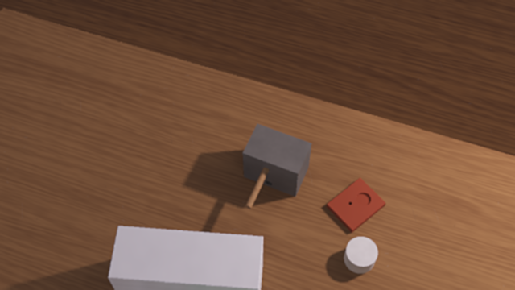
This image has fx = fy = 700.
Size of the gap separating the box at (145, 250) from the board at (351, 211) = 0.127m
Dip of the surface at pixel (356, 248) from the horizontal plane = 0°
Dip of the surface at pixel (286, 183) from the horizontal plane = 90°
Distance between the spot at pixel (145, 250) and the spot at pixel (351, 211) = 0.303m
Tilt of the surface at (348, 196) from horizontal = 0°
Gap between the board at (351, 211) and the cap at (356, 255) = 0.018m
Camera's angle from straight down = 30°
